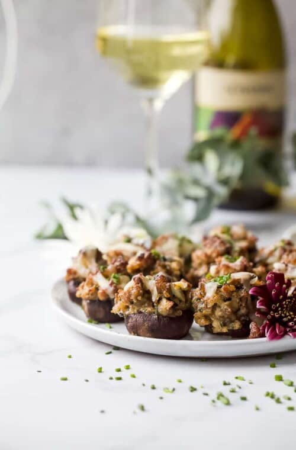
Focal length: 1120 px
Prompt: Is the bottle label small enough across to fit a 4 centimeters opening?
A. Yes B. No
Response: B

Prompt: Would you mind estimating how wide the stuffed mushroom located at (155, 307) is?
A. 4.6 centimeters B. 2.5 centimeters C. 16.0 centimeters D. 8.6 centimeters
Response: A

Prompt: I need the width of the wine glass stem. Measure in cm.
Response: 0.9 centimeters.

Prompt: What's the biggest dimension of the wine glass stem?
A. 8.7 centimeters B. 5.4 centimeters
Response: A

